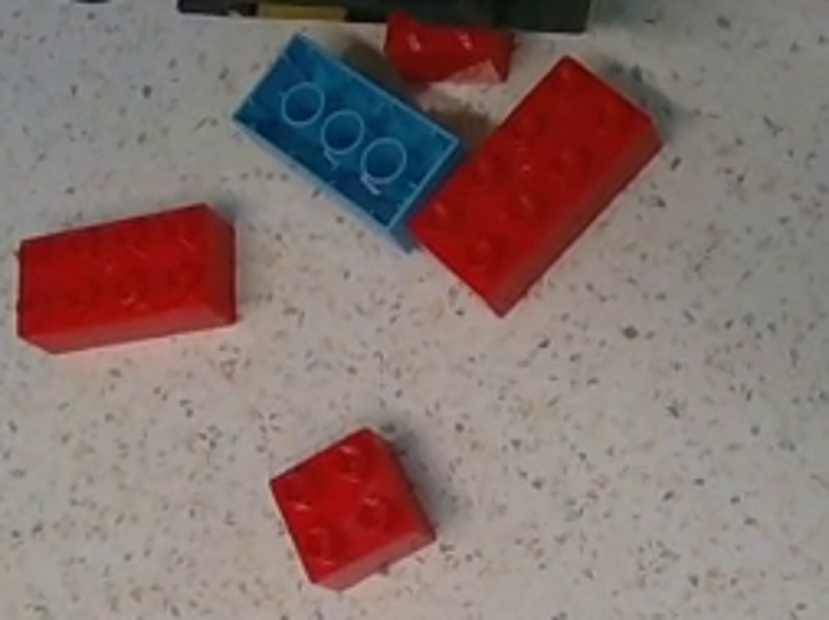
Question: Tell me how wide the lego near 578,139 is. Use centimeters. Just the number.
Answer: 3.5

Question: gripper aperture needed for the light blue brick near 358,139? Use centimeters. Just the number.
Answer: 3.1

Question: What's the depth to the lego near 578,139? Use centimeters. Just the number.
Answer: 33.5

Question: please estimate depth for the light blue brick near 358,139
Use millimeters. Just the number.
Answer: 353

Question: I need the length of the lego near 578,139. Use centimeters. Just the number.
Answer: 6.3

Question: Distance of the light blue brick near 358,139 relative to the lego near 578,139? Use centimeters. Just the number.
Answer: 6.1

